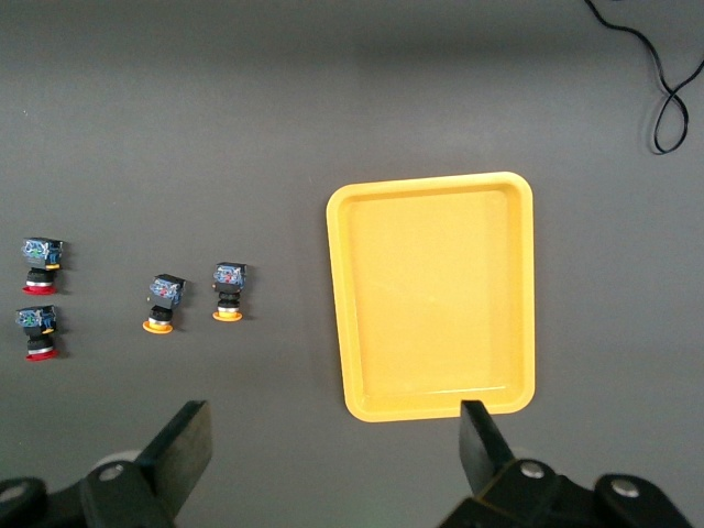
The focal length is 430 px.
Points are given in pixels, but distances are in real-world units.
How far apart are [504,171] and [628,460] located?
0.473m

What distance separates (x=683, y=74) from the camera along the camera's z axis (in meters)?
0.534

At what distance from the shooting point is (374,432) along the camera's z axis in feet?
2.096

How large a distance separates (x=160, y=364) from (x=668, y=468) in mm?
776

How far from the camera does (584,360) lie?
60.6 centimetres

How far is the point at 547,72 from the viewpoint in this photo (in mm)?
539

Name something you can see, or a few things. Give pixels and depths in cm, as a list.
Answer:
- yellow buttons (163, 303): 58.8 cm
- yellow tray (435, 290): 59.1 cm

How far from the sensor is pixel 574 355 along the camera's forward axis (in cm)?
60.6

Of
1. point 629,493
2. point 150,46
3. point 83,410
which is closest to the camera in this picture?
point 629,493

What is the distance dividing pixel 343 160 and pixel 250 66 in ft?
0.560

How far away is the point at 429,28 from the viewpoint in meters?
0.535

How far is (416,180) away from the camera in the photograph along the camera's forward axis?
541 millimetres

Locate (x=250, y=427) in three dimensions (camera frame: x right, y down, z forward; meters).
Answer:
(-0.160, 0.247, 0.646)

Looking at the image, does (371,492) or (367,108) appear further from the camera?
(371,492)

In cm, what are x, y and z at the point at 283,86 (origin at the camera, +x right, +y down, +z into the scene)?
(-9.4, -23.4, 55.5)

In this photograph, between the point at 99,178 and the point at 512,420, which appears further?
the point at 512,420

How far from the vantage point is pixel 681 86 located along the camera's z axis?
53.6cm

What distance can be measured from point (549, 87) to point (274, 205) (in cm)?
39.1
